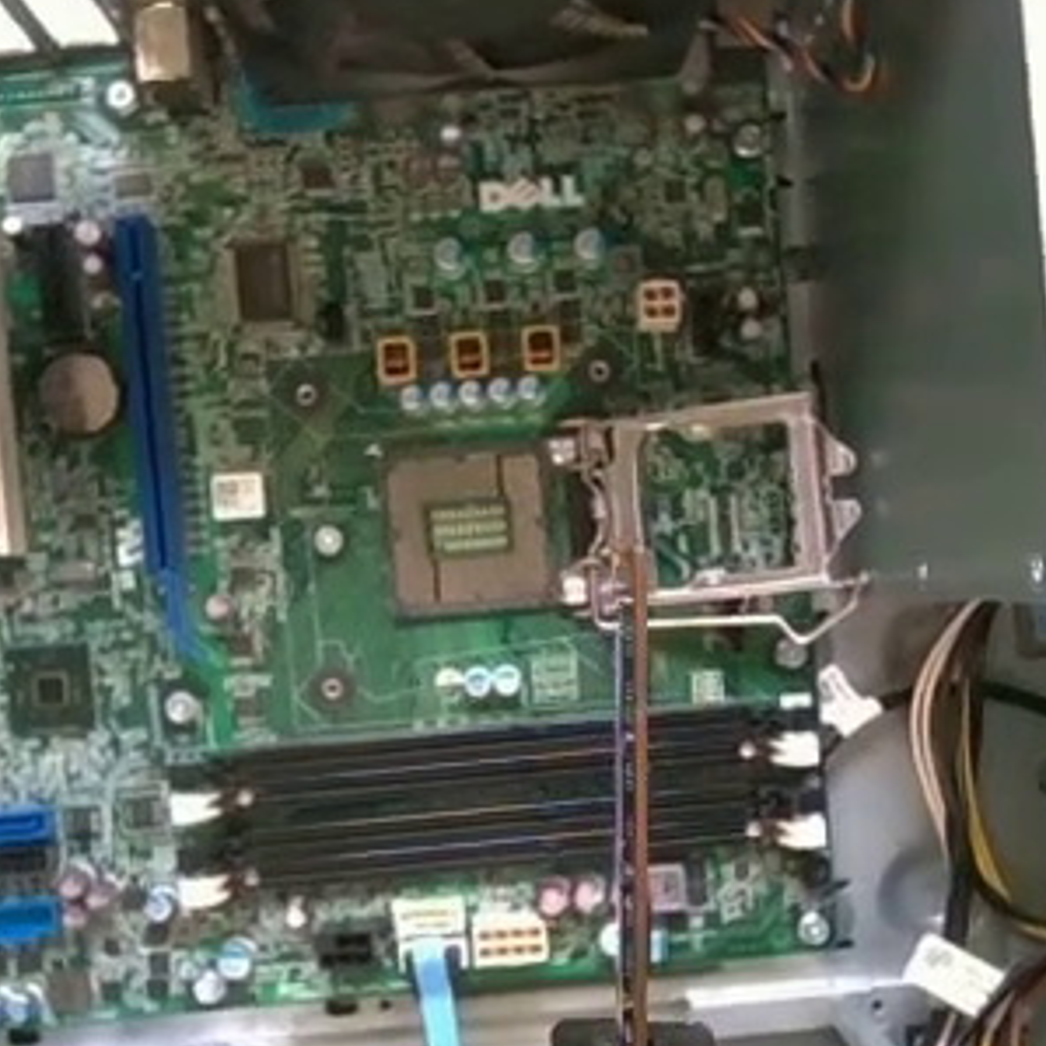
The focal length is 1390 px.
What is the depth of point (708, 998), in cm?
36.7
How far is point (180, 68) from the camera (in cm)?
32.3
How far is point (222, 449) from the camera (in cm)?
35.1
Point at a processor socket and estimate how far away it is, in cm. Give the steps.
Pixel: (467, 523)
Endpoints: (463, 453), (474, 611)
Apparent size = sqrt((474 - 463)^2 + (611 - 453)^2) = 158 px
Physical size ≈ 4.0 cm
Distance from the camera = focal length * physical size / apparent size = 1390 * 4.0 / 158 = 35.2 cm
